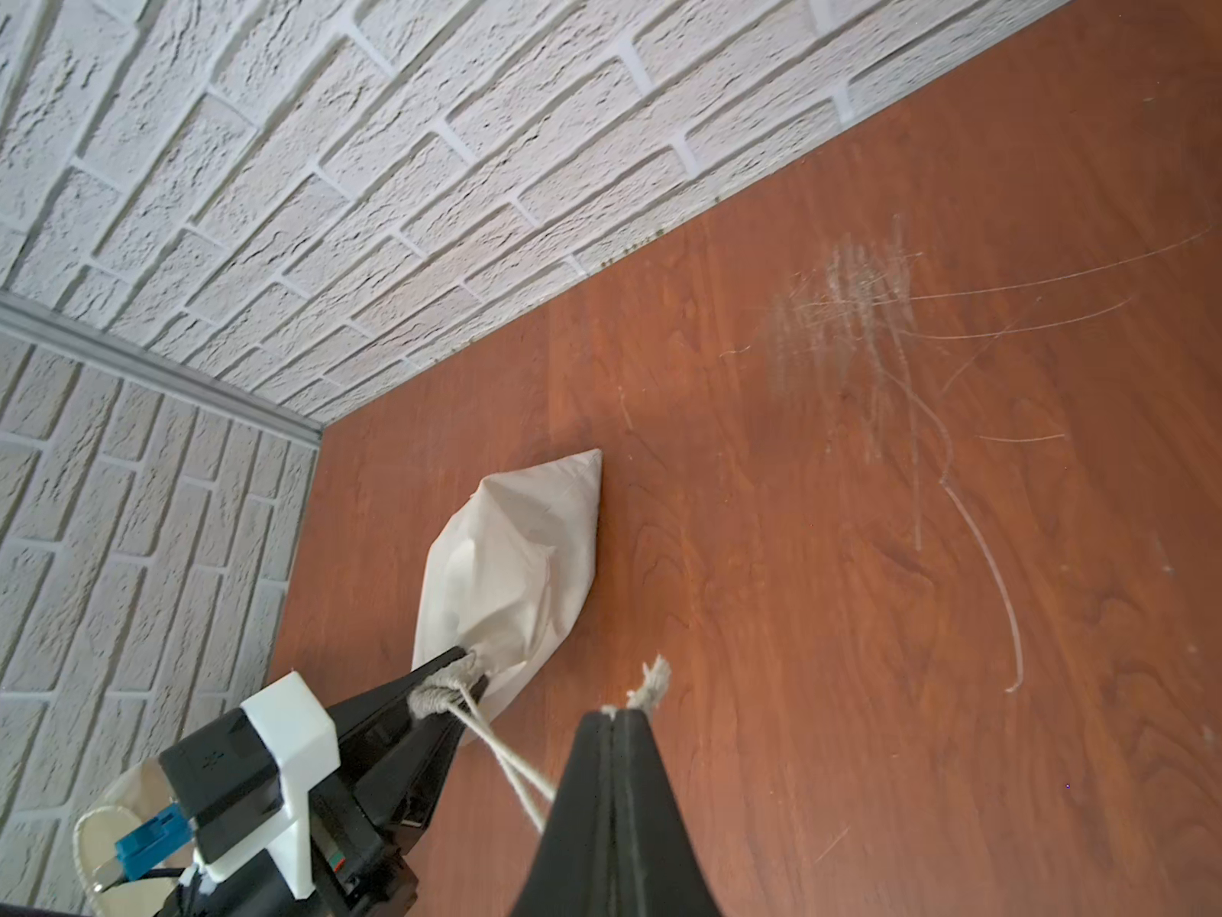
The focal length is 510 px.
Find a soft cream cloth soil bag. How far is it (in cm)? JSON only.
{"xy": [512, 555], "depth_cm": 36.5}
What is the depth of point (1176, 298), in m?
0.296
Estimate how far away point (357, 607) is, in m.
0.657
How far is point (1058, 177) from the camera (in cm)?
35.4
